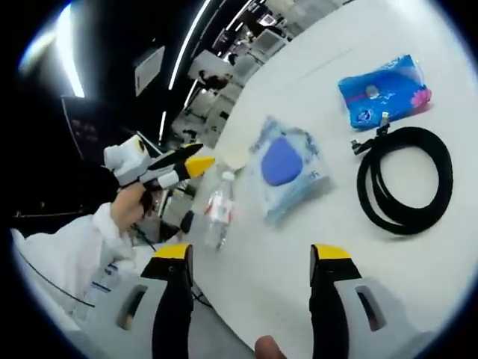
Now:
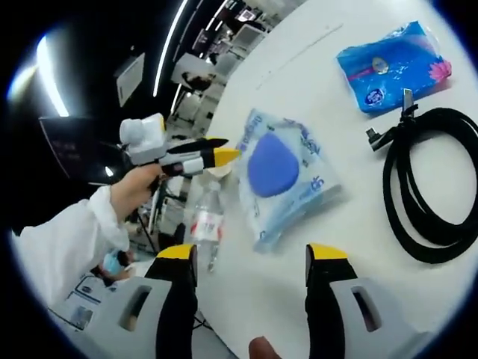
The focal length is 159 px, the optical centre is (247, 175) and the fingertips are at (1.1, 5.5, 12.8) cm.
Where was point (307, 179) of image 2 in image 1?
[307, 173]
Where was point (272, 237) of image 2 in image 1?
[277, 213]
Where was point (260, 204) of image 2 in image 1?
[269, 191]
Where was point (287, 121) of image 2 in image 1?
[296, 129]
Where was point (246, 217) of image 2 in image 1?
[257, 199]
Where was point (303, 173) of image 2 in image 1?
[305, 169]
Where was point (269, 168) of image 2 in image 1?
[279, 164]
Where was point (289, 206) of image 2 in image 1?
[292, 192]
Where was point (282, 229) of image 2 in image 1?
[285, 208]
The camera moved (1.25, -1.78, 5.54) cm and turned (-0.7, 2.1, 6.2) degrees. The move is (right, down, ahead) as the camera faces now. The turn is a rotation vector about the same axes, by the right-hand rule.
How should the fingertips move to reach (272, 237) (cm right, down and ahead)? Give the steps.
Match in image 1: (277, 213)
Lens distortion: too large to triangulate
Estimated depth ≈ 13.8 cm
Right of the camera ≈ 2.3 cm
Down from the camera ≈ 5.8 cm
Offset = (right, down, depth) - fingertips = (2.3, 5.8, 13.8) - (1.1, 5.5, 12.8) = (1.2, 0.3, 1.0) cm
Between the fingers? maybe
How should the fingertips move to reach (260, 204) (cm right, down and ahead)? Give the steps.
Match in image 1: (269, 191)
Lens distortion: small
With the camera's turn undone = (269, 191) rotated by (0.7, -2.1, -6.2) degrees = (265, 187)
Shift in y = 187 - 204 = -17 px
Pixels from centre = 187 - 175 = 12 px
Depth = (focal length * move down - pixels from centre * move ahead) / shift = (159 * (-1.78) - 12 * 5.54) / (-17) = (-283.02 - 66.48) / (-17) = -349.5 / (-17) = 20.6 cm
Right of the camera = (x - centre x) * depth / focal length = (260 - 247) * 20.6 / 159 = 1.7 cm
Down from the camera = (y - centre y) * depth / focal length = (204 - 175) * 20.6 / 159 = 3.8 cm
Offset = (right, down, depth) - fingertips = (1.7, 3.8, 20.6) - (1.1, 5.5, 12.8) = (0.6, -1.7, 7.8) cm
Between the fingers? no
